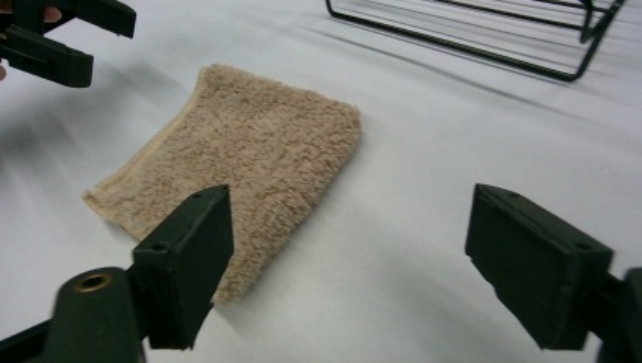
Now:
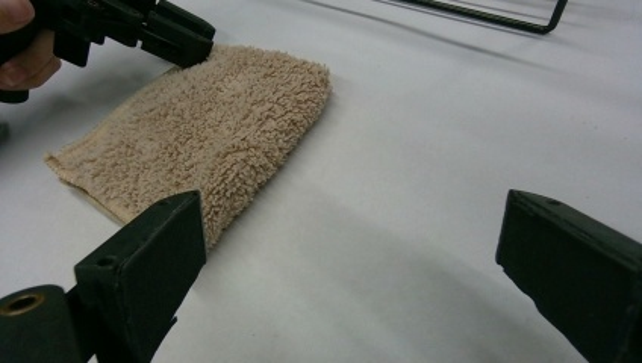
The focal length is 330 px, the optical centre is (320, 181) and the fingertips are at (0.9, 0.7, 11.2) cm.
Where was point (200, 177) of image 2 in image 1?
[241, 218]
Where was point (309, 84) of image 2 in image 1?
[341, 125]
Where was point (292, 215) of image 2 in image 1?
[328, 255]
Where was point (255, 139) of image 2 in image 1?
[292, 181]
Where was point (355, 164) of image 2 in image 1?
[387, 205]
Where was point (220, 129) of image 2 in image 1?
[255, 168]
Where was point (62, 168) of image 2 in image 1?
[100, 206]
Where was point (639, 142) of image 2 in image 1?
out of view
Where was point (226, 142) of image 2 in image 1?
[264, 183]
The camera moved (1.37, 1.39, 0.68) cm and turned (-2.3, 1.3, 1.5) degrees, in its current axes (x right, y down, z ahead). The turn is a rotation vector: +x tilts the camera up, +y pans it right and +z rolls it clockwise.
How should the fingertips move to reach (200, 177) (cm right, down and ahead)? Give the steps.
Same point in image 1: (241, 218)
Lens distortion: small
Corrected for the turn = (241, 218) rotated by (2.3, -1.3, -1.5) degrees = (234, 207)
Parallax in x = 234 − 200 = 34 px
Pixels from centre = 234 − 320 = -86 px
Depth = (focal length × move right − pixels from centre × move ahead) ÷ parallax = (330 × 1.37 − (-86) × 0.68) ÷ 34 = (452.1 − (-58.48)) ÷ 34 = 510.58 ÷ 34 = 15.0 cm
Right of the camera = (x − centre x) × depth ÷ focal length = (200 − 320) × 15.0 ÷ 330 = -5.5 cm
Down from the camera = (y − centre y) × depth ÷ focal length = (177 − 181) × 15.0 ÷ 330 = -0.2 cm
From the fingertips = (right, down, depth) − fingertips = (-5.5, -0.2, 15.0) − (0.9, 0.7, 11.2) = (-6.4, -0.9, 3.8) cm
Between the fingers? no
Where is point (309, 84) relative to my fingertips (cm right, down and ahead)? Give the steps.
Same point in image 1: (341, 125)
Lens distortion: small
Corrected for the turn = (341, 125) rotated by (2.3, -1.3, -1.5) degrees = (332, 111)
Parallax in y = 111 − 84 = 27 px
Pixels from centre = 111 − 181 = -70 px
Depth = (focal length × move down − pixels from centre × move ahead) ÷ parallax = (330 × 1.39 − (-70) × 0.68) ÷ 27 = (458.7 − (-47.6)) ÷ 27 = 506.3 ÷ 27 = 18.8 cm
Right of the camera = (x − centre x) × depth ÷ focal length = (309 − 320) × 18.8 ÷ 330 = -0.6 cm
Down from the camera = (y − centre y) × depth ÷ focal length = (84 − 181) × 18.8 ÷ 330 = -5.5 cm
From the fingertips = (right, down, depth) − fingertips = (-0.6, -5.5, 18.8) − (0.9, 0.7, 11.2) = (-1.5, -6.2, 7.6) cm
Between the fingers? no
